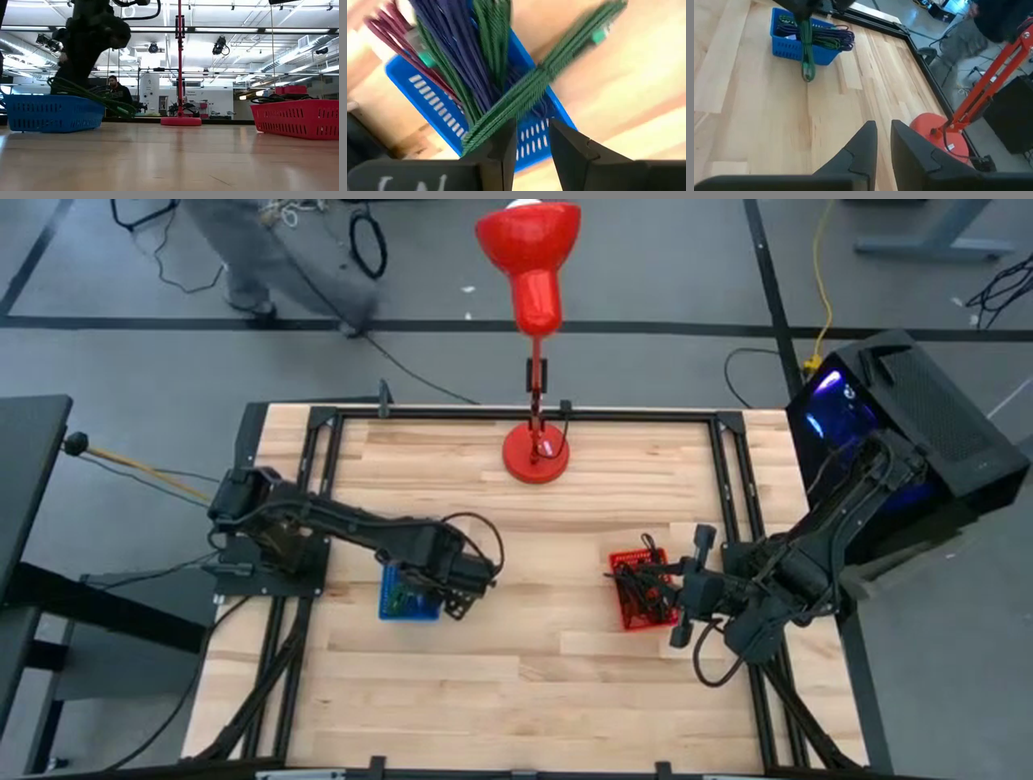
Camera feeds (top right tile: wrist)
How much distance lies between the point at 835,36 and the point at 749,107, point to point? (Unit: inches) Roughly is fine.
approx. 9 in
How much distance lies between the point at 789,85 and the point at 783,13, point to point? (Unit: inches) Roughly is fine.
approx. 7 in
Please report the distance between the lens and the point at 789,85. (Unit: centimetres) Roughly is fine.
approx. 43 cm
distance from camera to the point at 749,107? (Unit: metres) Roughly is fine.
approx. 0.36 m
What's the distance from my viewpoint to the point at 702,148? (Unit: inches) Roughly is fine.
approx. 12 in
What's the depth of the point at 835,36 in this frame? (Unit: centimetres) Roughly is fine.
approx. 47 cm
